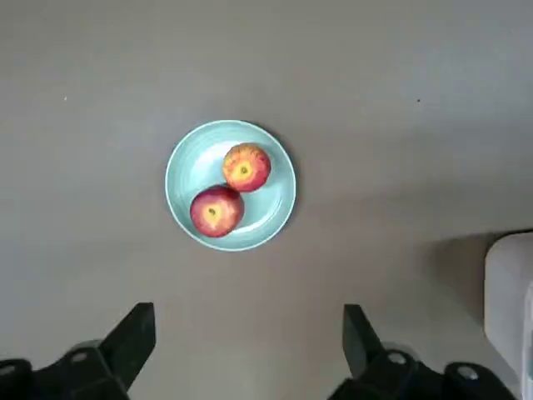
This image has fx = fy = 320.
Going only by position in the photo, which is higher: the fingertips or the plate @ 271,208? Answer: the plate @ 271,208
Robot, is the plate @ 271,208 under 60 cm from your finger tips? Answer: yes
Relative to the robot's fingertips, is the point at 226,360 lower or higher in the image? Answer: lower
